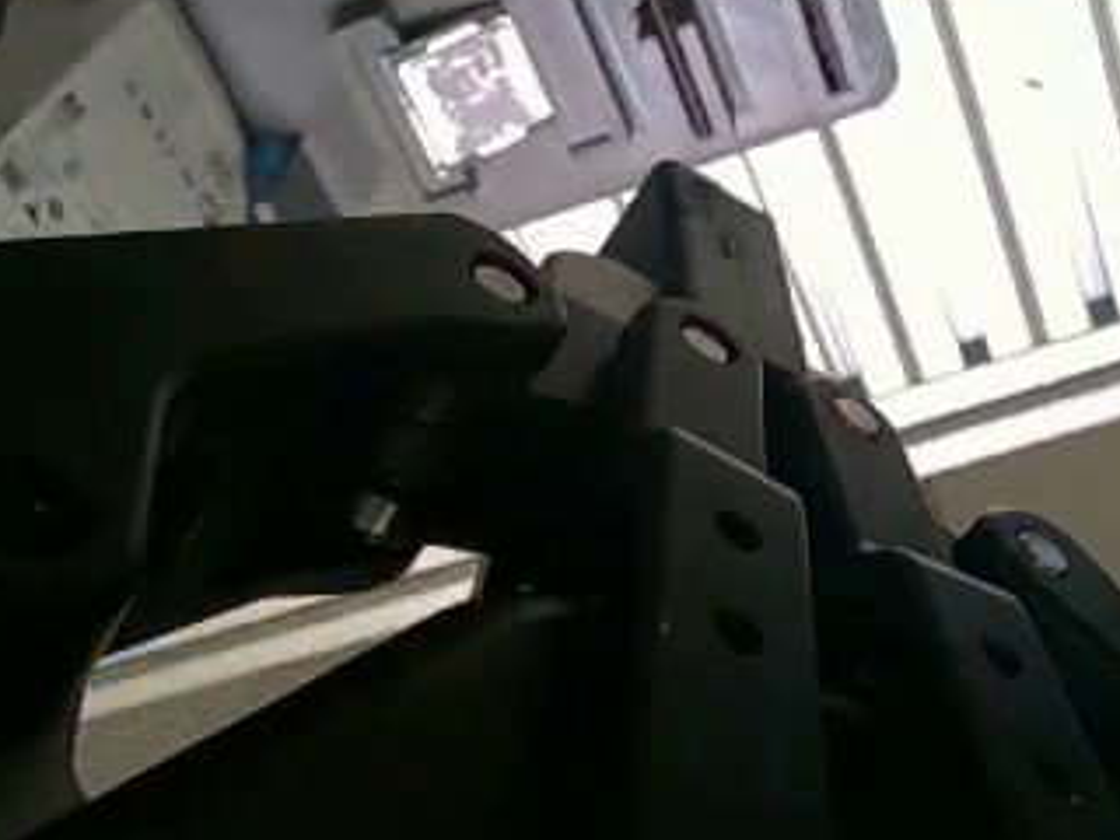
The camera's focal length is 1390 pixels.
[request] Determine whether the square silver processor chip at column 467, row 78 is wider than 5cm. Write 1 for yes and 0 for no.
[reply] 0
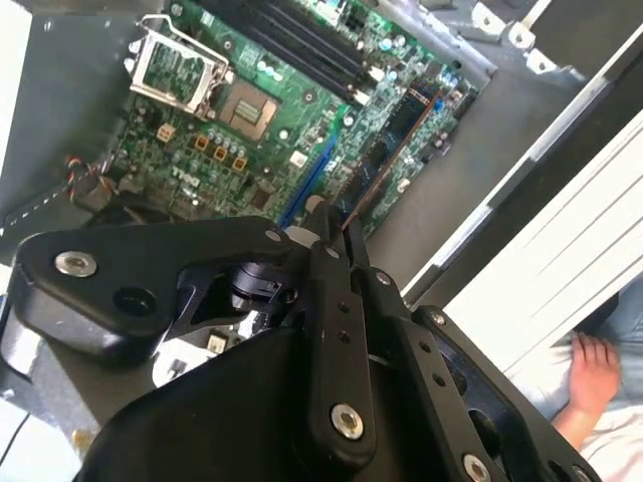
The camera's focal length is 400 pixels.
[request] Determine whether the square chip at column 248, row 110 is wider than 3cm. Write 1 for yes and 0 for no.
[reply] 1
